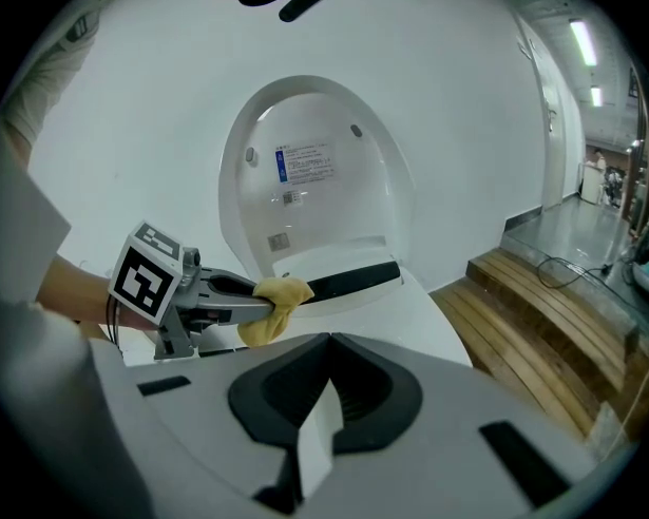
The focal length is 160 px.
Input: Find the lid and give the pixel.
Output: (304, 171)
